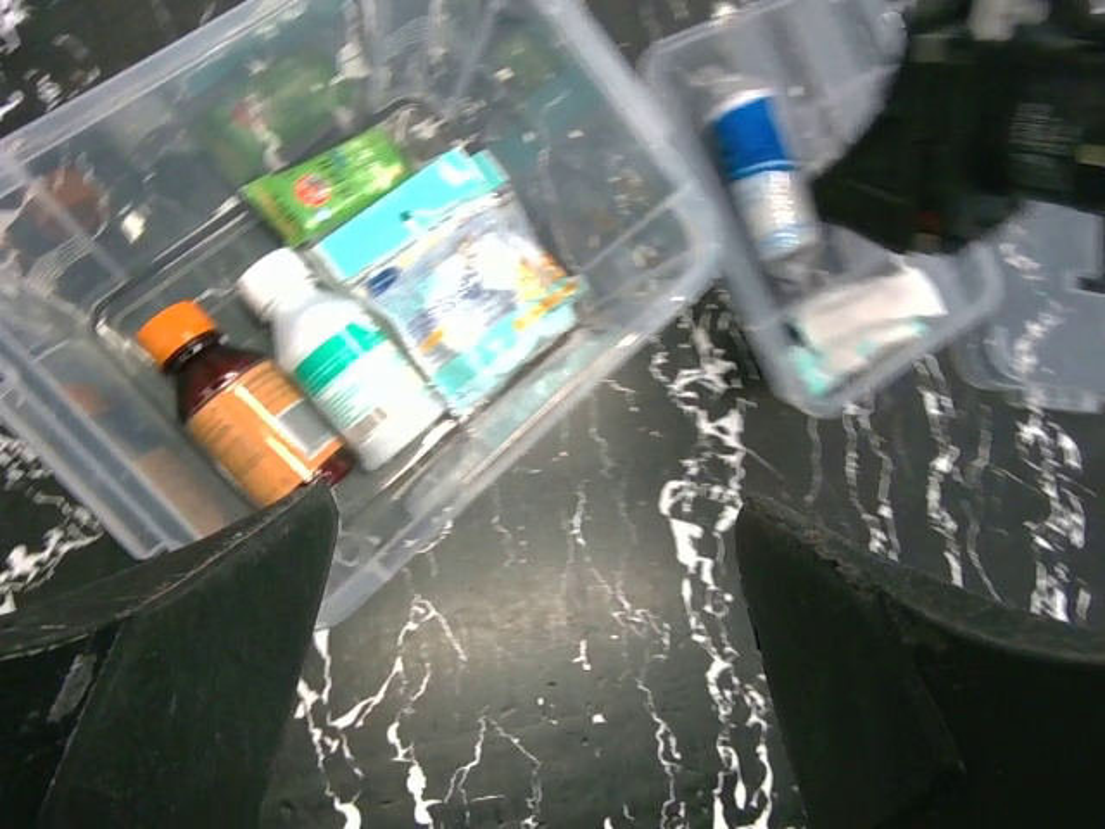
Would a 14 millimetres gap between the fingers be too small for the packet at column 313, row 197?
yes
Going from the packet at column 313, row 197 to the lid at column 170, row 329, what are the camera-frame left/right, up/down and forward/back distances? (Unit: mm) No need to be exact. Count left and up and forward as positive.
[49, -62, -28]
